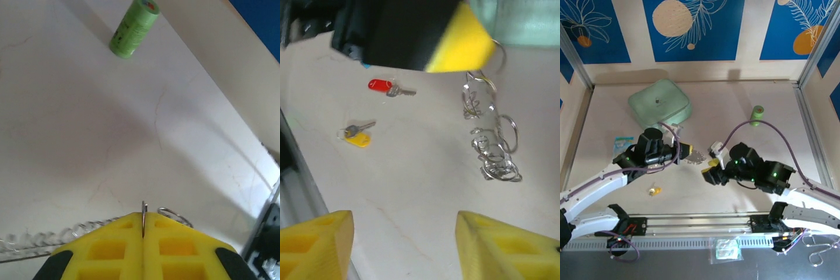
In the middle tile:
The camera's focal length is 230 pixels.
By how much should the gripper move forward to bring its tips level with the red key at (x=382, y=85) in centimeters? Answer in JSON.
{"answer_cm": 33.9}
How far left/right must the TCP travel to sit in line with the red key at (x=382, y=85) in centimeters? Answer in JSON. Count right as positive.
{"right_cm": -3.9}
